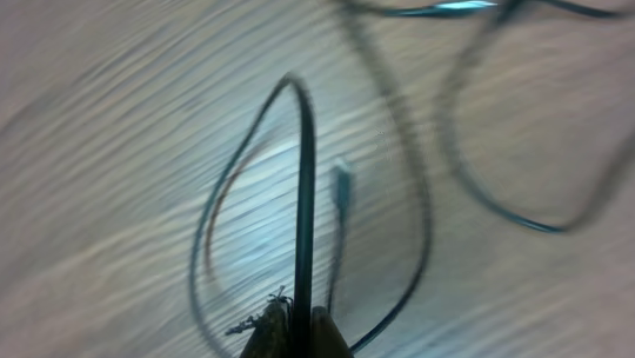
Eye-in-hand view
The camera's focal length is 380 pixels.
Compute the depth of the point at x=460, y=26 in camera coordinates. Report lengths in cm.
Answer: 27.0 cm
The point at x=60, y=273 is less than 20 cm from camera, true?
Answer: No
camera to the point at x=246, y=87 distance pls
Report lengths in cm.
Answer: 27.4 cm
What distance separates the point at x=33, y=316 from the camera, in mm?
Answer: 275 mm
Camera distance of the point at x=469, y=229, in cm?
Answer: 26.7 cm
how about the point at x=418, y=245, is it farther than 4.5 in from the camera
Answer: Yes
